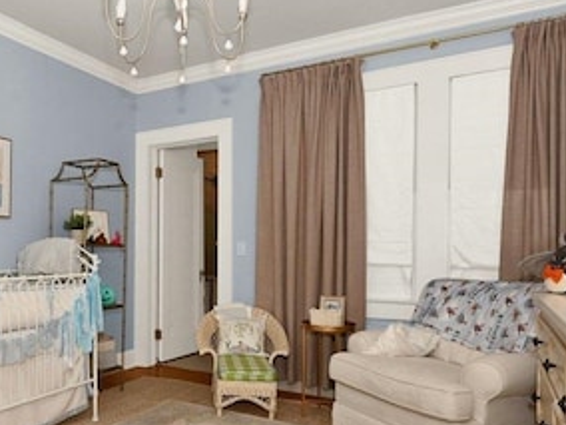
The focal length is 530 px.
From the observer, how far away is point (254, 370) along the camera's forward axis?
11.8 ft

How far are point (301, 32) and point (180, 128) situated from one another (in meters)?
1.32

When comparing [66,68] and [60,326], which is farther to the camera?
[66,68]

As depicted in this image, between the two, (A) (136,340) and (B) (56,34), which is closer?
(B) (56,34)

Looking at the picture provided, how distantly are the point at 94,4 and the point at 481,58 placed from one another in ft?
8.52

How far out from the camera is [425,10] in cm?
404

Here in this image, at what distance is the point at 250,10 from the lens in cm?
374

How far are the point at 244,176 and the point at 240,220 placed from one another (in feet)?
1.23

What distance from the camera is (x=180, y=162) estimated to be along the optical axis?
536cm

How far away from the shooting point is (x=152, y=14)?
362 cm

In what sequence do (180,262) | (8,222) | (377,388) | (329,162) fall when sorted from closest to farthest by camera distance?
(377,388) → (8,222) → (329,162) → (180,262)

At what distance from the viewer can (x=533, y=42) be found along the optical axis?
3.85m

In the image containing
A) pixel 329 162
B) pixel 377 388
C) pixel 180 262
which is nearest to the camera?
pixel 377 388

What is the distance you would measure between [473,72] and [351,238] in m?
1.34

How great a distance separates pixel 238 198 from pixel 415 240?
142 cm

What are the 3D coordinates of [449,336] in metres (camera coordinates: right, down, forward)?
(0.92, 0.74, 3.35)

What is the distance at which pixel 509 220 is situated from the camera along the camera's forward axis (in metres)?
3.77

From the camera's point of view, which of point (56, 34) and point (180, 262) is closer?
point (56, 34)

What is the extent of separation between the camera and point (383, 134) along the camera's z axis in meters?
4.20

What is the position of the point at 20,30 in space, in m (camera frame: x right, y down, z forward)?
(-1.92, -1.33, 3.61)

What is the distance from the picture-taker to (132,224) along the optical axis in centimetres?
477

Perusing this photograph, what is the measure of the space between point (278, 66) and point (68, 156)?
1862 millimetres

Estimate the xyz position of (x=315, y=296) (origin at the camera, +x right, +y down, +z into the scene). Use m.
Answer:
(0.20, 0.65, 4.16)
